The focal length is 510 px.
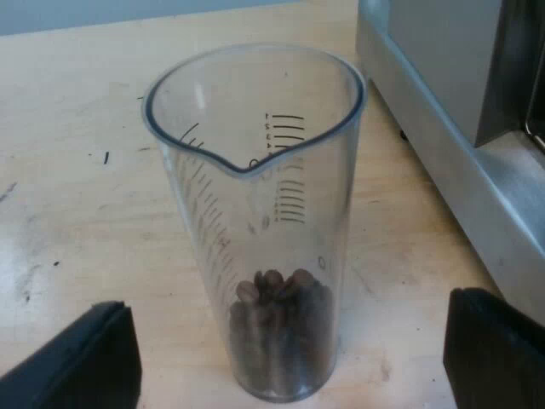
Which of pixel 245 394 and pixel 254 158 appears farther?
pixel 245 394

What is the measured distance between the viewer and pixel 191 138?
0.141 metres

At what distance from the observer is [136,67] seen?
383mm

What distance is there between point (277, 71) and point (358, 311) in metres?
0.110

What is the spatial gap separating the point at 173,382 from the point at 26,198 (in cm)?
14.6

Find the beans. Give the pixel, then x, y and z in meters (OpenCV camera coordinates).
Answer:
(279, 332), at (0.000, 0.035, 0.156)

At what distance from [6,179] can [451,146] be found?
0.237 m

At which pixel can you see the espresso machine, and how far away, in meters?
(451, 77), 0.216 meters

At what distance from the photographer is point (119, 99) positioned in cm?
35.1

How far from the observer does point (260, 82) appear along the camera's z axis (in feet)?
0.474

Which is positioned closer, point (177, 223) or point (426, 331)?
point (426, 331)

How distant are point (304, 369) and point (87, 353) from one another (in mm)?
98

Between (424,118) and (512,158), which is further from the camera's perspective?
(424,118)

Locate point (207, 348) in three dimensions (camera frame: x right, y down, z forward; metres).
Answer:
(-0.028, 0.051, 0.204)

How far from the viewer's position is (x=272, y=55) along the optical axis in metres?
0.140

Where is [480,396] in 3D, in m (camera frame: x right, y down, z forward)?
(0.040, 0.036, 0.104)

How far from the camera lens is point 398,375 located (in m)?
0.191

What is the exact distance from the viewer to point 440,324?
205 mm

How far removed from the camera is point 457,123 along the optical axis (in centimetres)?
21.5

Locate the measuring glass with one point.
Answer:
(255, 204)

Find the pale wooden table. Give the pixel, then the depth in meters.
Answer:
(69, 170), 0.294 meters
